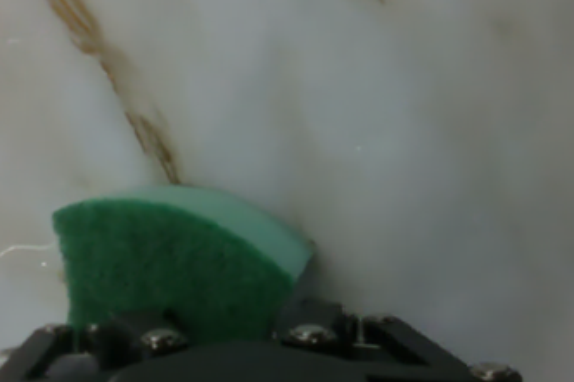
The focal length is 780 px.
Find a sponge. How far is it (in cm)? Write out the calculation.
Pixel: (170, 246)
Edges: (62, 246), (294, 281)
Size in the image = sqrt((294 - 62)**2 + (281 - 246)**2) = 235 px
Real size ~ 6.3 cm
Depth = focal length * real size / size in the image = 780 * 6.3 / 235 = 20.9 cm
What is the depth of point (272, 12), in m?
0.261
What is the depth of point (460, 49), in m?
0.255
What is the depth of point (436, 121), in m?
0.257
